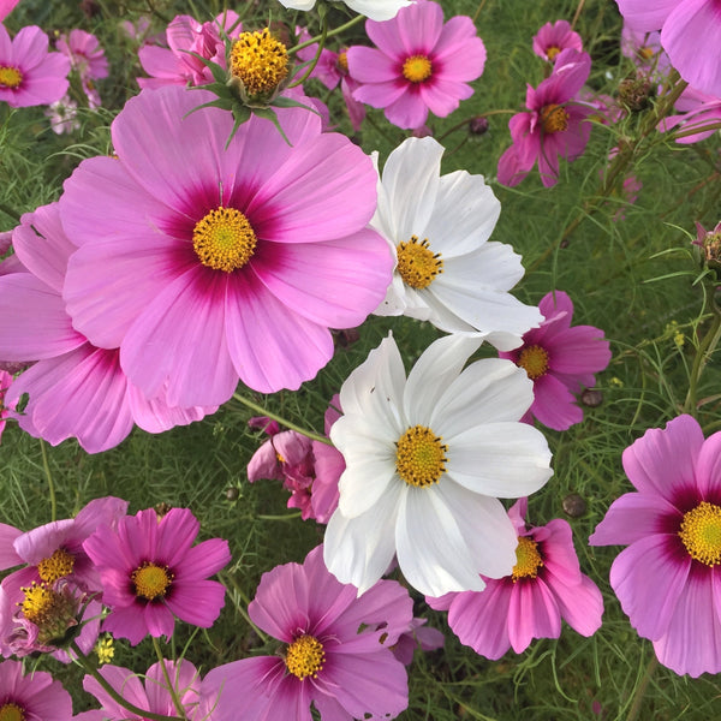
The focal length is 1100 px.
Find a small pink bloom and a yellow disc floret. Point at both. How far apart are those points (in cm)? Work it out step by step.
Small pink bloom: pixel (526, 594), depth ≈ 36.1 cm
Yellow disc floret: pixel (258, 63), depth ≈ 25.6 cm
Difference across the image ≈ 16.6 cm
Depth difference = 36.1 - 25.6 = 10.5 cm
Total distance = √(difference across the image² + depth difference²) = √(16.6² + 10.5²) = 19.6 cm
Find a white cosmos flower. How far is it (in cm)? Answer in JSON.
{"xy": [433, 468], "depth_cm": 30.5}
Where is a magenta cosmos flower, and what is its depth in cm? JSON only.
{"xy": [221, 246], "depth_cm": 27.7}
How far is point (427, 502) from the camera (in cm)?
30.9
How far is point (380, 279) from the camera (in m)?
0.264
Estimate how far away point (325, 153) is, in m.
0.269
